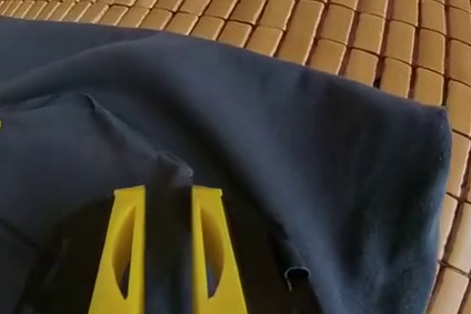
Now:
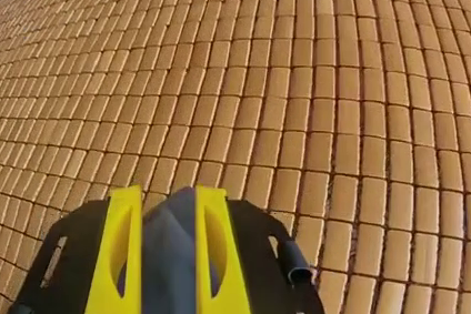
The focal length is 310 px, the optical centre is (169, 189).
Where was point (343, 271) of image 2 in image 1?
out of view
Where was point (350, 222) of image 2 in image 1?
out of view
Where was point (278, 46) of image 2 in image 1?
out of view
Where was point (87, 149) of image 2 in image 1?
out of view
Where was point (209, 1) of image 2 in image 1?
out of view
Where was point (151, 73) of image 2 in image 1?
out of view
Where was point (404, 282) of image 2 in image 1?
out of view
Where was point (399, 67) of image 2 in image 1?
out of view
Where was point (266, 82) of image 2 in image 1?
out of view
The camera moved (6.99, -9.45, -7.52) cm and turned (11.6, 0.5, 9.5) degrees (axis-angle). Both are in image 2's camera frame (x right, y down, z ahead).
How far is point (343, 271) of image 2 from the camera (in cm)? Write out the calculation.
Same point in image 1: out of view, so can't triangulate
Estimated depth ≈ 21.5 cm
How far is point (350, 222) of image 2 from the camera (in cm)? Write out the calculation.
Same point in image 1: out of view, so can't triangulate
Estimated depth ≈ 22.6 cm
